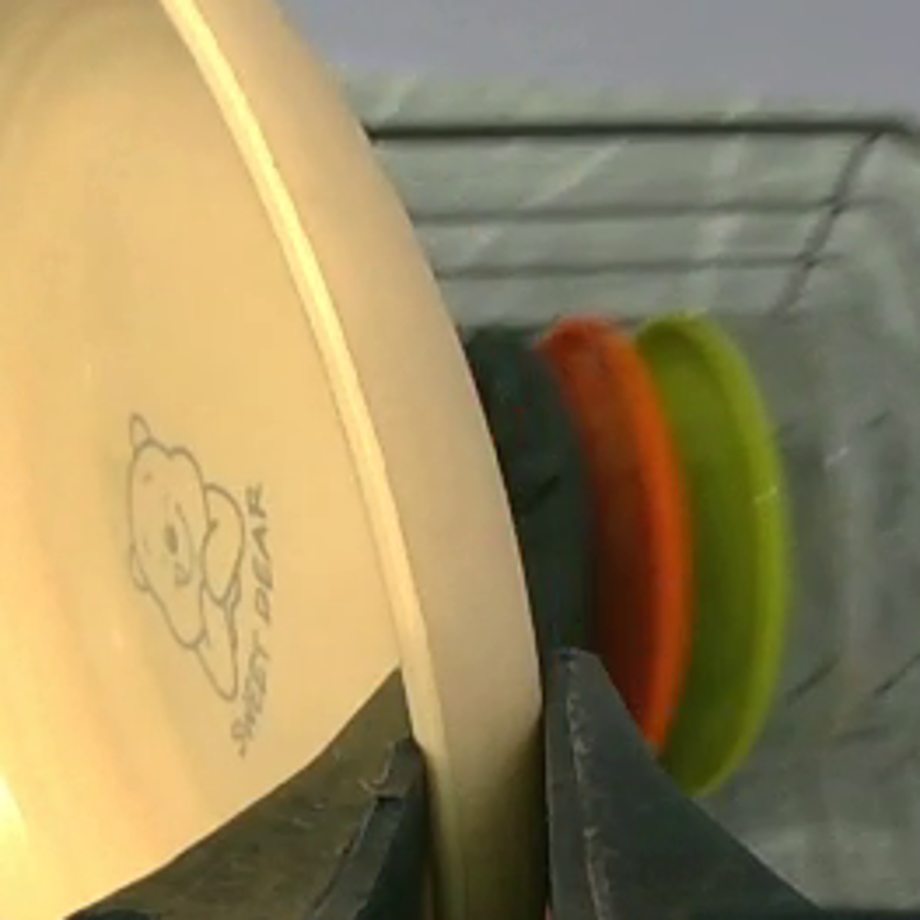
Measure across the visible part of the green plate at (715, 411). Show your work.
True size ≈ 12.7 cm
Edges: (706, 324), (733, 771)
Size in the image = √((733 - 706)² + (771 - 324)²) = 448 px
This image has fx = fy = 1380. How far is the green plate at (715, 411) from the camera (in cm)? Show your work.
Depth = focal length × true size / size in the image = 1380 × 12.7 / 448 = 39.1 cm
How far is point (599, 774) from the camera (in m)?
0.104
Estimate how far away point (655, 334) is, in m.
0.402
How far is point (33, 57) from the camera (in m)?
0.191
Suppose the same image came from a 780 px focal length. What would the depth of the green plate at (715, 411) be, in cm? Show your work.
Depth = focal length × true size / size in the image = 780 × 12.7 / 448 = 22.1 cm
